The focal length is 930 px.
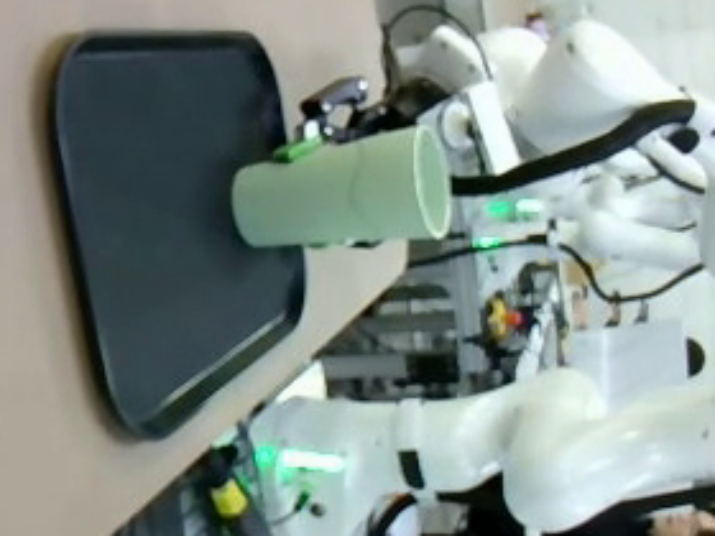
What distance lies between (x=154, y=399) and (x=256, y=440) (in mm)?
503

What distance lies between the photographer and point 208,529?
957 mm

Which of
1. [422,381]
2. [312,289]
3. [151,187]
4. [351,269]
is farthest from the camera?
[422,381]

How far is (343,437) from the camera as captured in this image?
1.105m

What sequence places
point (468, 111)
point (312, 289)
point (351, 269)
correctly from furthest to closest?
point (351, 269)
point (312, 289)
point (468, 111)

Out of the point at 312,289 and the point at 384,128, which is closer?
the point at 384,128

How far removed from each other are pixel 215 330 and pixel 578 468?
0.476 m

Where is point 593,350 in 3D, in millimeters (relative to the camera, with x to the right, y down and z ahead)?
(700, 236, 2691)

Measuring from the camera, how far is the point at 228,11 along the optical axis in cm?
76.9

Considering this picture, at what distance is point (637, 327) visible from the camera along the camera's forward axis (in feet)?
8.824

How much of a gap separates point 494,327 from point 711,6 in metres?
3.281

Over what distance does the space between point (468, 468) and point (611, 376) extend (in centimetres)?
167.4

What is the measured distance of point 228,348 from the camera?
0.716 metres

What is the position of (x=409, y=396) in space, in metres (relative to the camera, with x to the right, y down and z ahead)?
(0.156, 0.376, 2.718)

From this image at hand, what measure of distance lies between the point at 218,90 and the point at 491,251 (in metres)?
1.762

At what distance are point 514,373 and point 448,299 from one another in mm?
314

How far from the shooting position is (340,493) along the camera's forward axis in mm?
1109

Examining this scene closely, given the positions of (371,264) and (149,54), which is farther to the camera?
(371,264)

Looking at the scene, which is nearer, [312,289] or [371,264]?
[312,289]

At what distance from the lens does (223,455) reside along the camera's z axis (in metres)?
0.938

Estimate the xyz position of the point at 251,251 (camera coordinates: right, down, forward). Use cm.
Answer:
(-8.8, -1.4, 77.3)

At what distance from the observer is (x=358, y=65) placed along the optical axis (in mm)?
1109

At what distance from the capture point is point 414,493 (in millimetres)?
1137
